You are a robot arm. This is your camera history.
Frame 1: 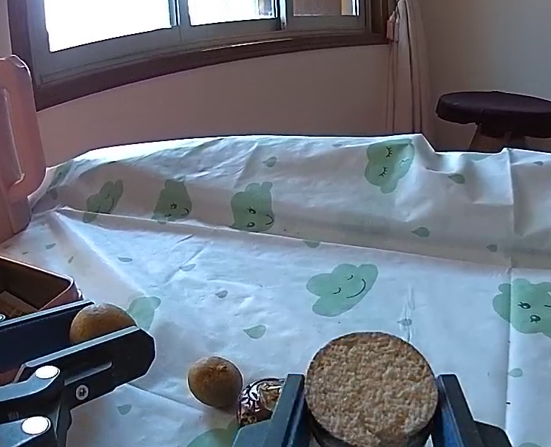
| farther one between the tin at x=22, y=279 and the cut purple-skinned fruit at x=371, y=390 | the tin |
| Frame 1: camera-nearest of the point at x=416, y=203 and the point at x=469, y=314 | the point at x=469, y=314 |
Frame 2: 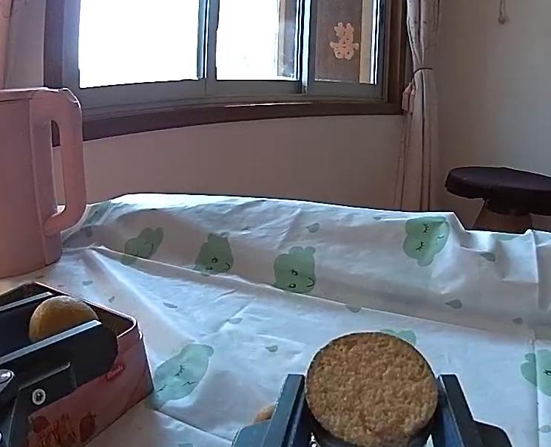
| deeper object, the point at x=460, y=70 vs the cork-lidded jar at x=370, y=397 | the point at x=460, y=70 |
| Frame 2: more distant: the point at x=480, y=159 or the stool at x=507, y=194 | the point at x=480, y=159 |
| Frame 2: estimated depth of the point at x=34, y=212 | 493 mm |
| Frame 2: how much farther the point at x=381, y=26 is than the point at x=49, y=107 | 1727 mm |
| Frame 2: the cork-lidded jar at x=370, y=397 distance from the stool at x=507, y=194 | 1964 mm |
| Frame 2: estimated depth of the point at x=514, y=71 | 2124 mm |
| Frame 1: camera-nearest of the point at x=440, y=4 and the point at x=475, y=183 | the point at x=475, y=183 |
